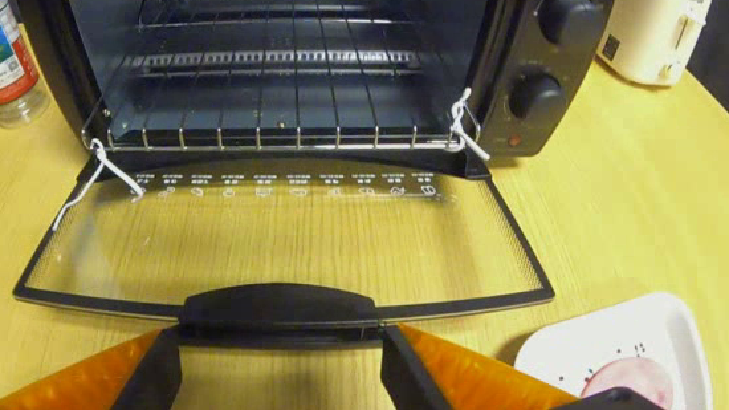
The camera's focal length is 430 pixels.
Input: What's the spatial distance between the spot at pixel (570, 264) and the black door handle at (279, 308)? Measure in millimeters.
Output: 202 mm
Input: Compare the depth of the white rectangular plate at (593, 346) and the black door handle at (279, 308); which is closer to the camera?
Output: the black door handle
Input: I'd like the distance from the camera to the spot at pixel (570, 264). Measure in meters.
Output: 0.281 m
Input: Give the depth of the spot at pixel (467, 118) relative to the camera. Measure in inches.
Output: 11.0 in
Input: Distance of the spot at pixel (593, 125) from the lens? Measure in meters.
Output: 0.375 m
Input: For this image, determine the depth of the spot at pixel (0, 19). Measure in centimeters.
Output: 21.5 cm
